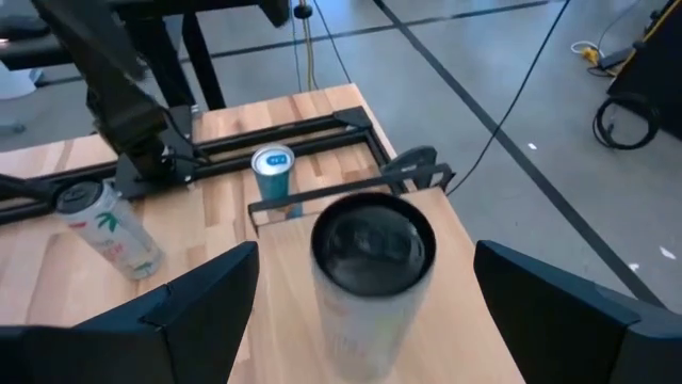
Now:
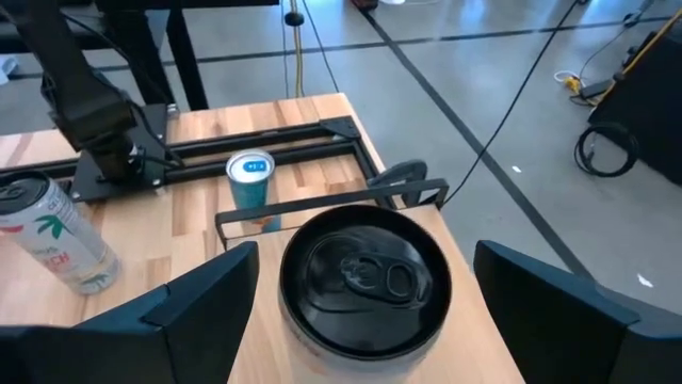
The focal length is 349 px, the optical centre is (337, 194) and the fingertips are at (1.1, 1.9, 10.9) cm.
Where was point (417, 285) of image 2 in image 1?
[414, 252]
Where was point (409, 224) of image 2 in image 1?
[409, 207]
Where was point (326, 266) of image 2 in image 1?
[344, 241]
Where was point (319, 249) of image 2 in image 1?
[337, 228]
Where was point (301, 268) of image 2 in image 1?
[327, 242]
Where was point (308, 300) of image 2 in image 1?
[334, 264]
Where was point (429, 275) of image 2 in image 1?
[423, 244]
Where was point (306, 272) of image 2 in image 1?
[329, 246]
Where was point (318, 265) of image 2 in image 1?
[338, 240]
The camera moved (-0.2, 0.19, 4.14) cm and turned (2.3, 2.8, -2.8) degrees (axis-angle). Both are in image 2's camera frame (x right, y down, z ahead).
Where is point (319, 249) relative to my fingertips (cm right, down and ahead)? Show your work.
In image 1: (337, 228)
Lens distortion: small
Corrected for the turn = (337, 228) rotated by (-2.3, -2.8, 2.8) degrees = (318, 242)
Disparity in y = 242 − 249 = -7 px, too small to triangulate
Depth ≈ 12.2 cm
Right of the camera = (x − centre x) × depth / focal length = (319 − 337) × 12.2 / 349 = -0.6 cm
Down from the camera = (y − centre y) × depth / focal length = (249 − 194) × 12.2 / 349 = 1.9 cm
Offset = (right, down, depth) − fingertips = (-0.6, 1.9, 12.2) − (1.1, 1.9, 10.9) = (-1.7, 0.0, 1.3) cm
Is that point where the fingertips would close? maybe
